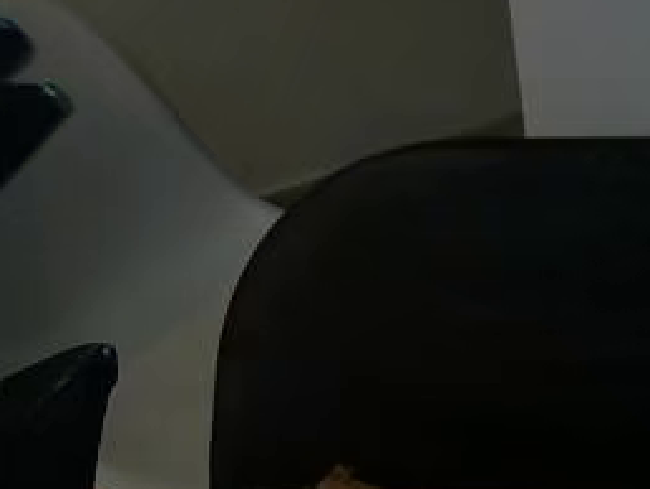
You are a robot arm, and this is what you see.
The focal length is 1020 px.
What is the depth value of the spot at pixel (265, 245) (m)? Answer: 0.580 metres
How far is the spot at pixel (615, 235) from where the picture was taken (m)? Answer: 0.495 metres
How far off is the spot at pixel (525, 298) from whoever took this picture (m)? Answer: 0.517 metres
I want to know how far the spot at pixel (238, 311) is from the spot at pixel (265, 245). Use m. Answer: 0.041 metres
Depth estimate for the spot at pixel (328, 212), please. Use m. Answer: 0.565 metres
